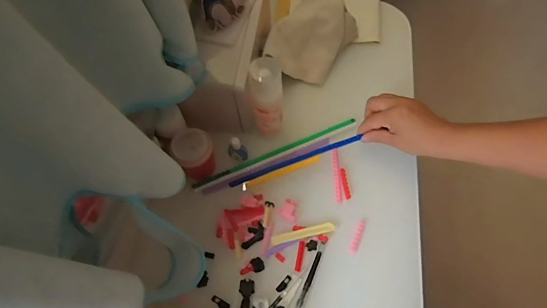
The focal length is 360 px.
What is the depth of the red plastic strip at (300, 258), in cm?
49.3
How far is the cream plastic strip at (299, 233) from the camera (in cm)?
50.6
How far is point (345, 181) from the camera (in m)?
0.541
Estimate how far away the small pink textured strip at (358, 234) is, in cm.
50.7
